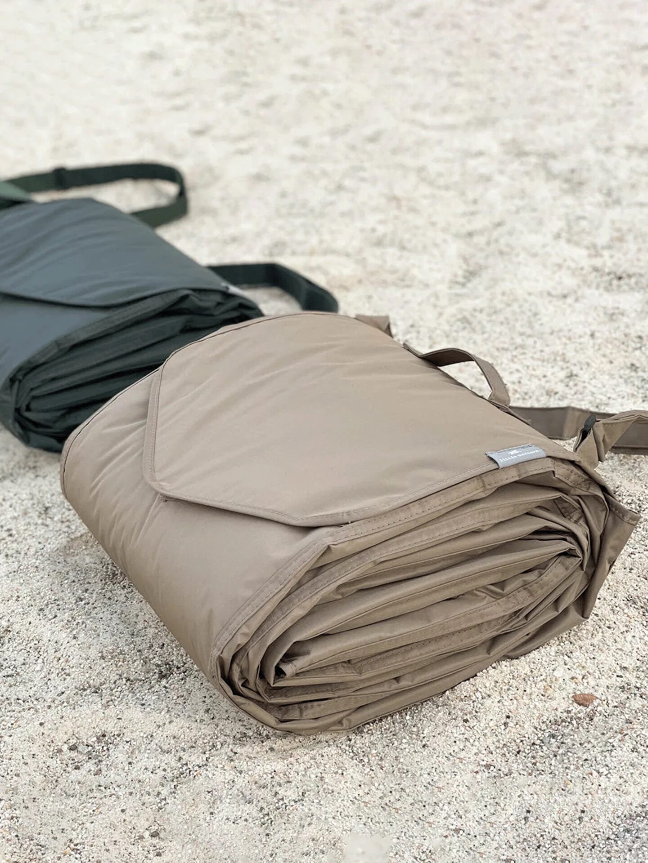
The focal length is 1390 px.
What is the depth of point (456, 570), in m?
1.055
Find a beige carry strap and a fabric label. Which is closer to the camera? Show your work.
Beige carry strap: pixel (483, 366), depth ≈ 117.4 cm
Fabric label: pixel (517, 455), depth ≈ 104.8 cm
Comparison: 104.8 < 117.4
Answer: fabric label
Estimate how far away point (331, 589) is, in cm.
100.0
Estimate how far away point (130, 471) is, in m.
1.123
